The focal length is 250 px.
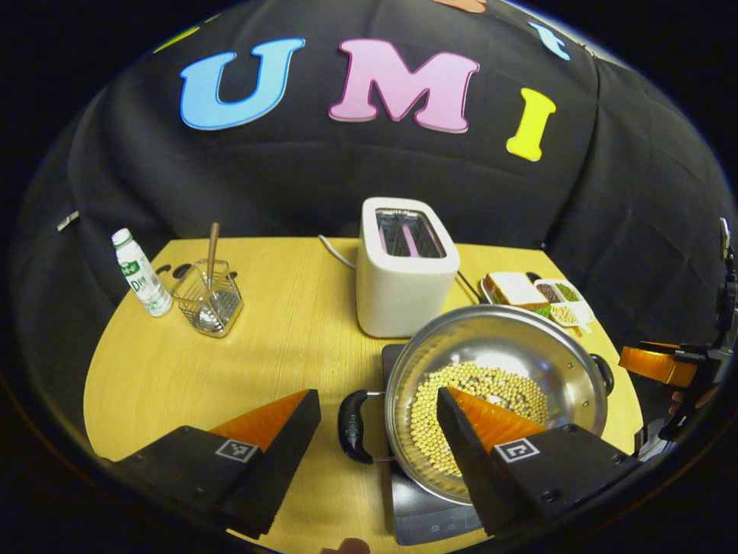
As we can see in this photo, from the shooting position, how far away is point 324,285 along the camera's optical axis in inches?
18.90

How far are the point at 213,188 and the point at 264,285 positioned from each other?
1.273ft

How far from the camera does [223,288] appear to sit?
34.4 cm

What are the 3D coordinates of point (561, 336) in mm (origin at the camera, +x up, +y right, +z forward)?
(-90, 258, 246)

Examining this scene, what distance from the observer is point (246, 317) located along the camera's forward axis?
15.60 inches

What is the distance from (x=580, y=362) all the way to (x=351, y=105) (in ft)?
2.388

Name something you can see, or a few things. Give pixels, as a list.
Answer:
- induction cooktop (425, 515)
- pot (350, 425)

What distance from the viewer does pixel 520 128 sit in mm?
498

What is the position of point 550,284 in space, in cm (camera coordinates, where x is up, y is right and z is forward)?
(-1.8, 44.9, 49.2)

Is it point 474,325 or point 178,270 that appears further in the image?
point 178,270

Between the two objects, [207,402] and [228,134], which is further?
[228,134]

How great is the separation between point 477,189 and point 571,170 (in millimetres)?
450

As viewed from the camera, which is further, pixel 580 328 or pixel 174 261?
pixel 174 261

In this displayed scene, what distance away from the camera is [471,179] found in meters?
0.632

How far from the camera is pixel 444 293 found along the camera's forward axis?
1.073ft

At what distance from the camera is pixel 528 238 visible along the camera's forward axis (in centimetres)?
80.6

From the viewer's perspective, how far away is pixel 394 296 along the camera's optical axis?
0.317 m

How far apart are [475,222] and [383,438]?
28.91 inches
